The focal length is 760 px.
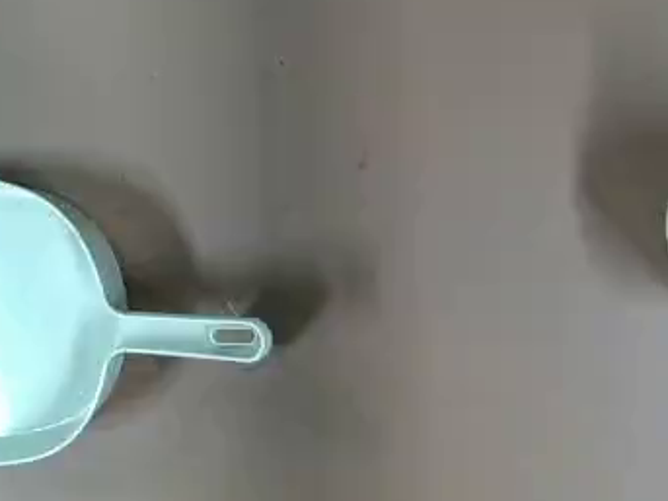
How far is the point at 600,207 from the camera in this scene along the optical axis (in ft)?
1.925

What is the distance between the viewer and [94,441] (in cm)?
65.7

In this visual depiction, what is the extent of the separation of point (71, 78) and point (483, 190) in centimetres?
33.9

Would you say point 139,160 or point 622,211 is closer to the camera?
point 622,211

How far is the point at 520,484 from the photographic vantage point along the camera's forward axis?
617 mm

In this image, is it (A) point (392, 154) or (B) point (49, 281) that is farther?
(B) point (49, 281)

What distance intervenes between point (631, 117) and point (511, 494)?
327 mm

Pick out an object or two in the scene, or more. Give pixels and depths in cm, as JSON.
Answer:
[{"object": "dustpan", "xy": [20, 320], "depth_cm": 65.4}]

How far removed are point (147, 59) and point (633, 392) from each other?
47.7 centimetres

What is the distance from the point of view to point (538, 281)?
23.58 inches

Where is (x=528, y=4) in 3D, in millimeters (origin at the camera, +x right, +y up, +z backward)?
(153, 194, -579)

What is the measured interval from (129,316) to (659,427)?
0.434 m

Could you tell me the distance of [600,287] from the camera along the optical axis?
1.945ft

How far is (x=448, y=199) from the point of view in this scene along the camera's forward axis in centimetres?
60.2

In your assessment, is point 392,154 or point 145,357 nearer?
point 392,154

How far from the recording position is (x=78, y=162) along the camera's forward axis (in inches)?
25.01

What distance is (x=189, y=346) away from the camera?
0.580 metres

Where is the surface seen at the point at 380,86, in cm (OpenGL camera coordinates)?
(3.8, 13.0, -60.0)
